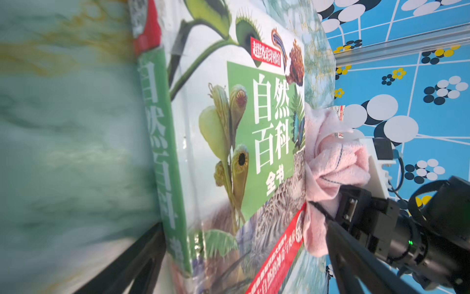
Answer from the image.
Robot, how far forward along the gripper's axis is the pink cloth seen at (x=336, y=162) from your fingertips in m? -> 0.117
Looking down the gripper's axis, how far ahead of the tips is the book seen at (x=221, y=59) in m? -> 0.042
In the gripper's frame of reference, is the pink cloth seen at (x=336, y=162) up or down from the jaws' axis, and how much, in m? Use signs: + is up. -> -0.037
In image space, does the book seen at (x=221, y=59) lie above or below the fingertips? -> above
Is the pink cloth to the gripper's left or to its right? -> right
